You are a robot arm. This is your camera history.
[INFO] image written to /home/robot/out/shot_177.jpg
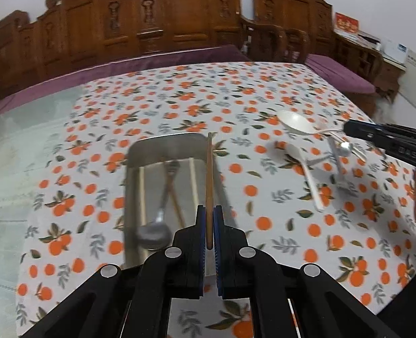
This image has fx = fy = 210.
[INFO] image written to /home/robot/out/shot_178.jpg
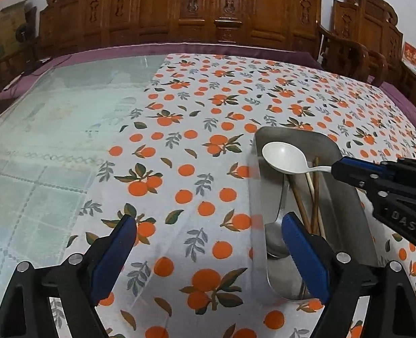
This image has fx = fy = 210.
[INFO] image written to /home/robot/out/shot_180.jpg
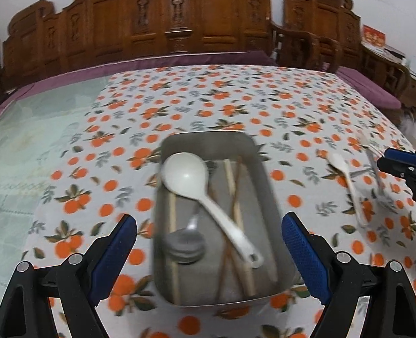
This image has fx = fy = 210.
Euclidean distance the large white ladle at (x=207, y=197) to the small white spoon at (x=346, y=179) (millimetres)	221
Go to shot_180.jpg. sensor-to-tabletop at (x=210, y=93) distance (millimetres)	472
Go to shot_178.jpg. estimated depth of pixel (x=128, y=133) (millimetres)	324
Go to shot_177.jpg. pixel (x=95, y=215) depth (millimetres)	271
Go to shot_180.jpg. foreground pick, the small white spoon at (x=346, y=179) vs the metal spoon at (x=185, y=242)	metal spoon
